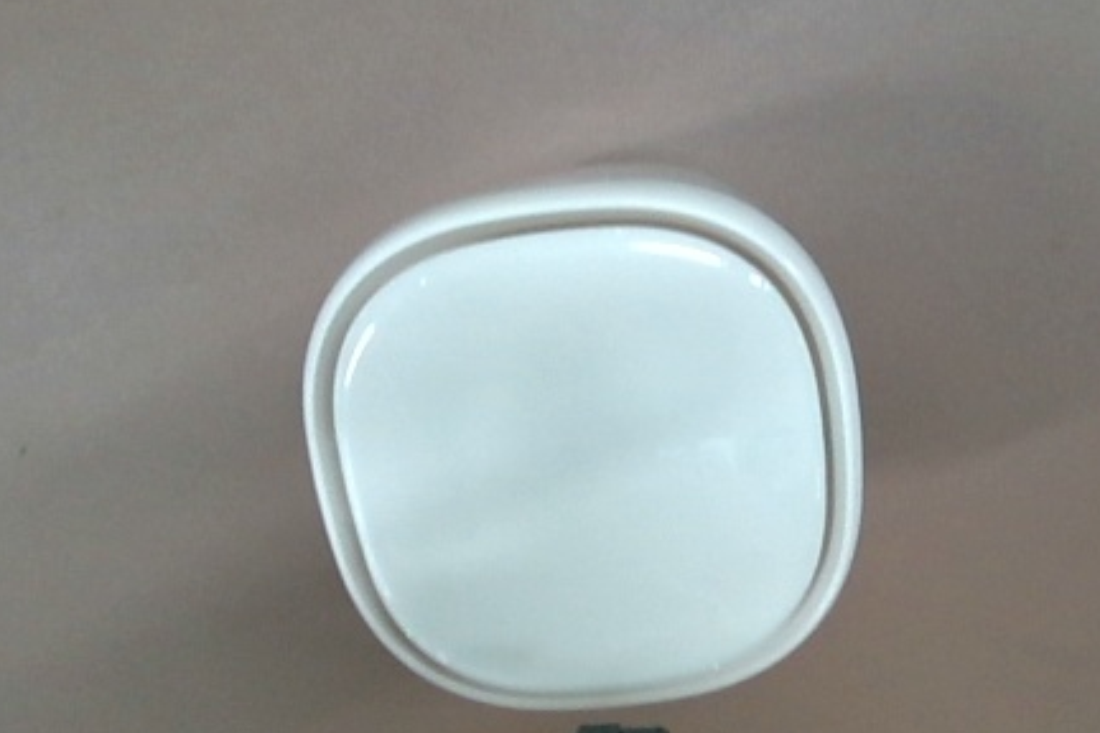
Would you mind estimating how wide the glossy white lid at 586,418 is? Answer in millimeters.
131 mm.
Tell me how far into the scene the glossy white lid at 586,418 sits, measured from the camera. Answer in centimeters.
23.0 cm.
